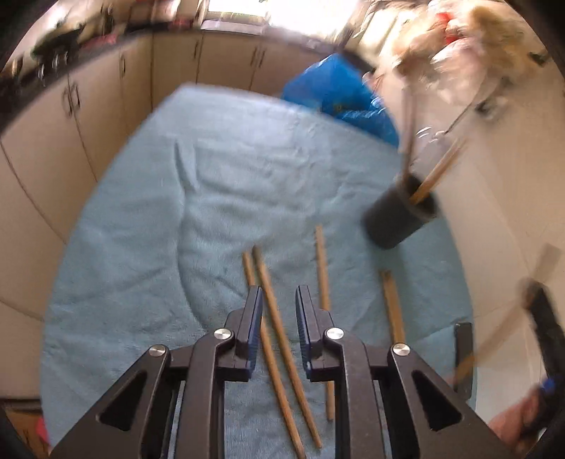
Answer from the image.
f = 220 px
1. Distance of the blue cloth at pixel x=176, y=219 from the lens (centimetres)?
23.0 centimetres
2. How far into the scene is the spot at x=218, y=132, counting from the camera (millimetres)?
328 millimetres
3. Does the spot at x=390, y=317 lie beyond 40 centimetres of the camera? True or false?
false
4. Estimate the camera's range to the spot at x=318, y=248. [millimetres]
267 millimetres
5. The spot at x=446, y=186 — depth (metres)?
0.541 metres
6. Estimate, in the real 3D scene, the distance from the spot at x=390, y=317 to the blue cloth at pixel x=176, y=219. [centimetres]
29.5 centimetres
